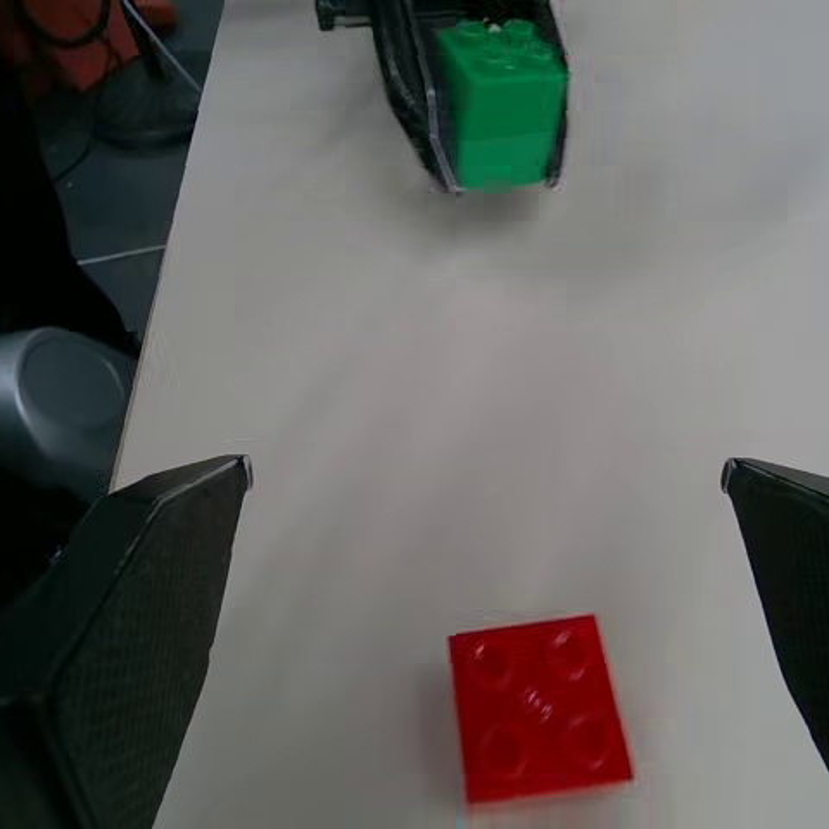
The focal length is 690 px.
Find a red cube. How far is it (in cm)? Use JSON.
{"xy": [541, 705], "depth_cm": 12.7}
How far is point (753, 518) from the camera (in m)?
0.09
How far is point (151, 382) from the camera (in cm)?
22.5
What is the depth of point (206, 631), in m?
0.08
